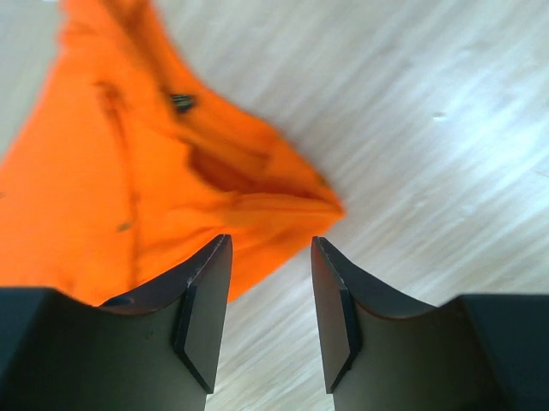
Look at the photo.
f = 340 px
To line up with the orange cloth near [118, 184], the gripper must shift left.
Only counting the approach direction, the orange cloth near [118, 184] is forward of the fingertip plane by 8.8 centimeters.
